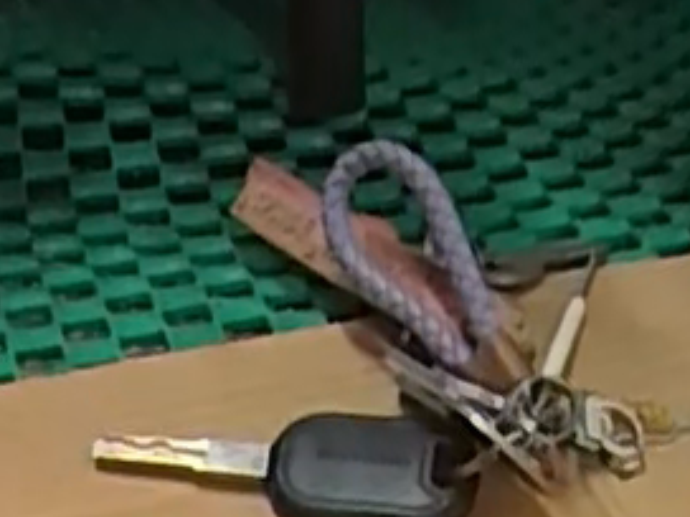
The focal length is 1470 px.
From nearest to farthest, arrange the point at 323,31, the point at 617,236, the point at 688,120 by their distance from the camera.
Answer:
the point at 617,236 < the point at 688,120 < the point at 323,31

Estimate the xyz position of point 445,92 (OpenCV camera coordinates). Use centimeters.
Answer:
(3.0, -5.1, 45.6)

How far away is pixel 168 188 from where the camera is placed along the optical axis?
1.371 ft

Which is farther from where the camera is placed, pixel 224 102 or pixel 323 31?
pixel 323 31

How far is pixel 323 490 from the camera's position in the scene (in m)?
0.296

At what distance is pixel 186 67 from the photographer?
0.451 meters

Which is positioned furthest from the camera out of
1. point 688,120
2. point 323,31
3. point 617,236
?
point 323,31

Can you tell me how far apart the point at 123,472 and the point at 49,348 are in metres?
0.065

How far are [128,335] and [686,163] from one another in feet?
0.571

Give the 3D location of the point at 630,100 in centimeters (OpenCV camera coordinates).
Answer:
(8.8, -4.9, 46.8)

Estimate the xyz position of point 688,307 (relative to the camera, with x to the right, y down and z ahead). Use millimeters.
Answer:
(83, 12, 366)

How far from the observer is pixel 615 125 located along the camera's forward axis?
0.454m

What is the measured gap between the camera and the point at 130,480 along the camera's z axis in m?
0.306

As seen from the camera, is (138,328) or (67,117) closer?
(138,328)

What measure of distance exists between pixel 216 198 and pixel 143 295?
0.047m

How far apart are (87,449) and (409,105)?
182 mm

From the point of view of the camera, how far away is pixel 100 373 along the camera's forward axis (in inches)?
13.22

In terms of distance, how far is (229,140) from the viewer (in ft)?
1.400

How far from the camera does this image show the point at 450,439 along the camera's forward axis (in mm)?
297

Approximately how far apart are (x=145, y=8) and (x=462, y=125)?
0.128 metres

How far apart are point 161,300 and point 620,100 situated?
0.171 m

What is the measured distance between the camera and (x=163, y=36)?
0.475m
